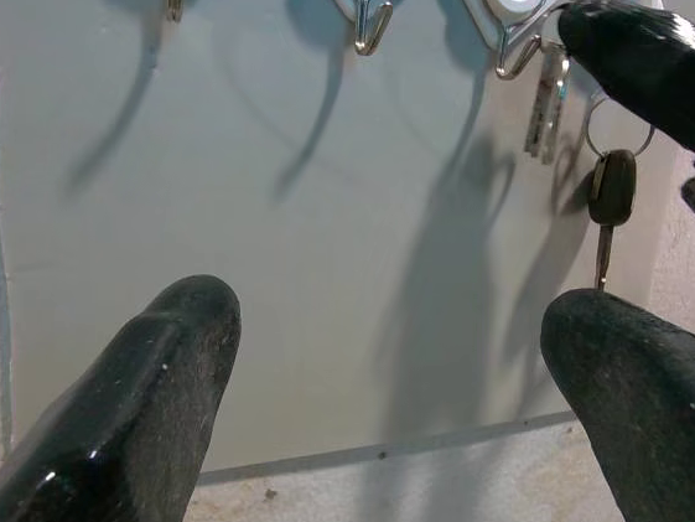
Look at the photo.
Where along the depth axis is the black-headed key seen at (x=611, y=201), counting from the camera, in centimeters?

22.3

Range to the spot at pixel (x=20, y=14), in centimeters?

14.6

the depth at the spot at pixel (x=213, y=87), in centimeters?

17.1

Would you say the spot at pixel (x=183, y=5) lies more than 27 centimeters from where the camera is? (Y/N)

N

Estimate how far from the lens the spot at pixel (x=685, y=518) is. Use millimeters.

62

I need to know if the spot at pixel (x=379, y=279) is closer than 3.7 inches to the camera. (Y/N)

N

